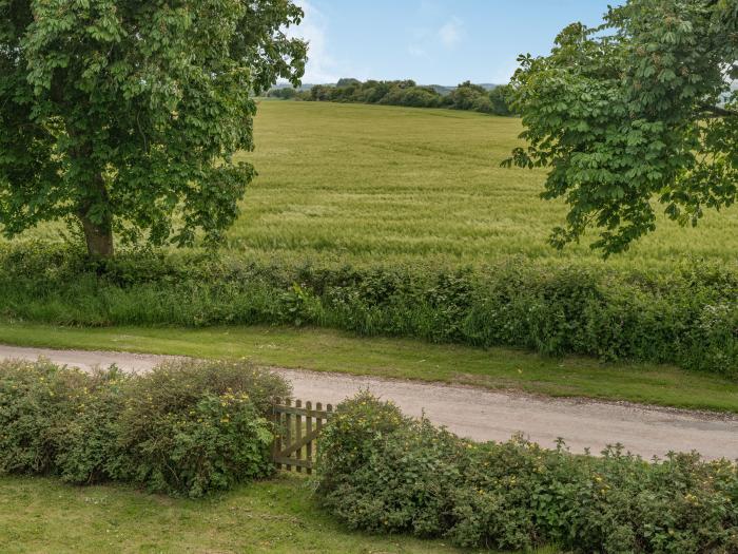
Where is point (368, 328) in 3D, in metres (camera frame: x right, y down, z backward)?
(-0.01, 1.33, -19.62)

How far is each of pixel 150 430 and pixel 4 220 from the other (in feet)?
39.8

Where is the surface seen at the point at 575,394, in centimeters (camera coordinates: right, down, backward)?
(421, 239, -1562)

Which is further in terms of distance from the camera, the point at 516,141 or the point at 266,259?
the point at 516,141

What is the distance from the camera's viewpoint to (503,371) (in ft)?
56.0

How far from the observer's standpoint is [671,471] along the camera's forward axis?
9.73m

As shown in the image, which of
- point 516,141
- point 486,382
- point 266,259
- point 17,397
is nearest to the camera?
point 17,397

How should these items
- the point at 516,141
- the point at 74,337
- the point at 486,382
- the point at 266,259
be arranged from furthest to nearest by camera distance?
the point at 516,141 → the point at 266,259 → the point at 74,337 → the point at 486,382

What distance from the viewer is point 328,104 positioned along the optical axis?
260 feet

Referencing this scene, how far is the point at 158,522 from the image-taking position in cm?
1041

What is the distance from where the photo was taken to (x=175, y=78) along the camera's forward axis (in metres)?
18.2

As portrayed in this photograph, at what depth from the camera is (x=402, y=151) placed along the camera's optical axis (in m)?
48.2

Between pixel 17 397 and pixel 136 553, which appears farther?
pixel 17 397

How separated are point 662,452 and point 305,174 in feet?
100.0

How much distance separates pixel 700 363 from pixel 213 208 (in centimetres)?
1280

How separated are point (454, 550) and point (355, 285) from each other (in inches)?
457

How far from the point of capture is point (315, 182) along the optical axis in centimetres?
3897

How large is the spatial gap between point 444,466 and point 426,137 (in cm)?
4440

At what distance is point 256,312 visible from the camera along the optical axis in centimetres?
2070

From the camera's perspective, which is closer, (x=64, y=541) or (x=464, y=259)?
(x=64, y=541)

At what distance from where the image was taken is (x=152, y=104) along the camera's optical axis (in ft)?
56.3

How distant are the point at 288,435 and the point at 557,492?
4.33m

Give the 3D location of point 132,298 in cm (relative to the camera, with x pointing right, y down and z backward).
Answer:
(-658, 59, -2123)
